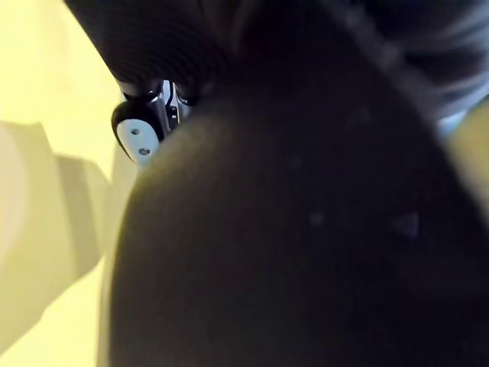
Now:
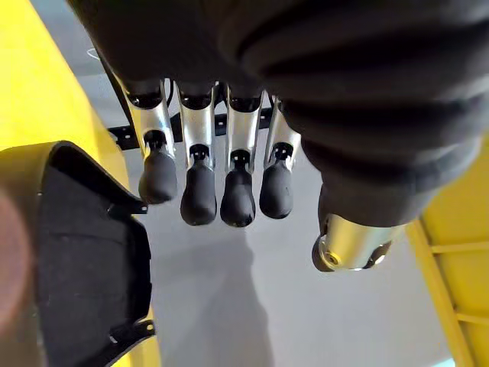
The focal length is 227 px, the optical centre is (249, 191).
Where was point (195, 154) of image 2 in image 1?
moved
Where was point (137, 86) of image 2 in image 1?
on the gripper
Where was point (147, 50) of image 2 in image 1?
on the gripper
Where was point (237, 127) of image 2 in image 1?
moved
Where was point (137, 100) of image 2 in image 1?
on the gripper
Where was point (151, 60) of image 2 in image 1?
on the gripper
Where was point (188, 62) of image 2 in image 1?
on the gripper
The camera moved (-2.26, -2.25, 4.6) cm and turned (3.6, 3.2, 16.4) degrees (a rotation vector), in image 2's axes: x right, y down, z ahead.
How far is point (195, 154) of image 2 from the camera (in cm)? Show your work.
Same point in image 1: it moved, so can't triangulate
Estimated depth ≈ 13.9 cm
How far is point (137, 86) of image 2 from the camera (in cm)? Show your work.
Same point in image 1: it moves with the camera, so can't triangulate
Estimated depth ≈ 9.4 cm
